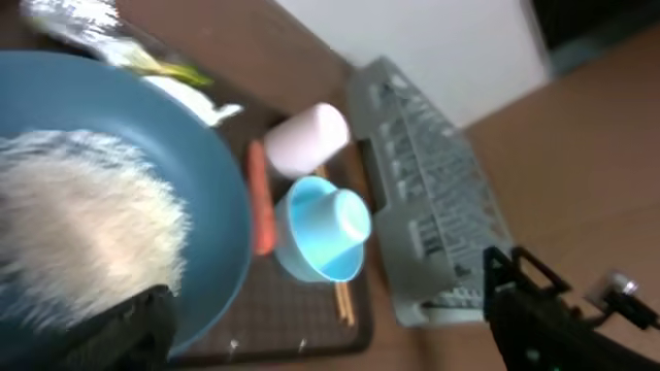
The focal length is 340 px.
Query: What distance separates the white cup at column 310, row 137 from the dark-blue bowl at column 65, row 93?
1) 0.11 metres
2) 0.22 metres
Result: 2)
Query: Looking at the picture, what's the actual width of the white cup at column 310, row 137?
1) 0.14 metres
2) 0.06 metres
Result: 2)
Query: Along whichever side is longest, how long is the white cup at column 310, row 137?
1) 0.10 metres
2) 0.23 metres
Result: 1)
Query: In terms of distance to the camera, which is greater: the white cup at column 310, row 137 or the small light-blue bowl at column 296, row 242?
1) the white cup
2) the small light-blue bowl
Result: 1)
